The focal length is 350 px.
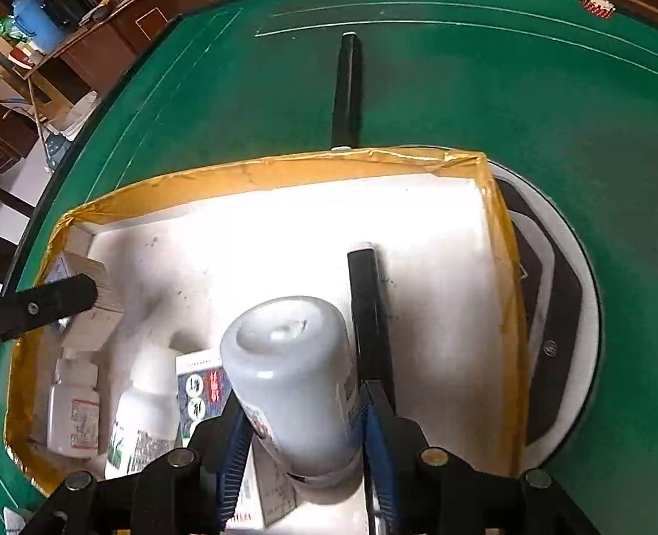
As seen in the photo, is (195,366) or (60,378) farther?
(60,378)

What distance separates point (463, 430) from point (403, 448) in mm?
65

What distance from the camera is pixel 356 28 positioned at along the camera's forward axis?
27.4 centimetres

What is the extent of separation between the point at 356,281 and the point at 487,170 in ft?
0.251

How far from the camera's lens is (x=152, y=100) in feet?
1.054

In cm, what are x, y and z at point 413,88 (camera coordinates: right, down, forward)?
(6.1, -12.7, 22.2)

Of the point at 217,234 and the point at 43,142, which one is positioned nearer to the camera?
the point at 217,234

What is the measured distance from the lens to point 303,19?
308 mm

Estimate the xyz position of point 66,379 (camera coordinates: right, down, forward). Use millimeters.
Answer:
(-160, 65, 162)

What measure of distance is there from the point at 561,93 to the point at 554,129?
45 millimetres

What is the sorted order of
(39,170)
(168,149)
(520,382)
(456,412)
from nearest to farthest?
(520,382), (456,412), (168,149), (39,170)

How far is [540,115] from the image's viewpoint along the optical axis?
7.37 inches

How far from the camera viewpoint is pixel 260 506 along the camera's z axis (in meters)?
0.108

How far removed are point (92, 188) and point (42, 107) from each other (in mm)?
2174

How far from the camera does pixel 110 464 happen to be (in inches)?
5.11

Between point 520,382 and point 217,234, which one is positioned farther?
point 217,234

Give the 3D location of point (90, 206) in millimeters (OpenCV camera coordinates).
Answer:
(-168, -47, 206)

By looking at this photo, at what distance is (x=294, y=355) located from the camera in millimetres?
92

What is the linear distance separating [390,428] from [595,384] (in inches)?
4.52

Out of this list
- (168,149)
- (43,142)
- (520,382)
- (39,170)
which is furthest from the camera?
(39,170)

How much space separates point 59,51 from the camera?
971mm

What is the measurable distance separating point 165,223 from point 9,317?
0.441 ft

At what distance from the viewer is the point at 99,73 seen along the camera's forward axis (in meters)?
1.138
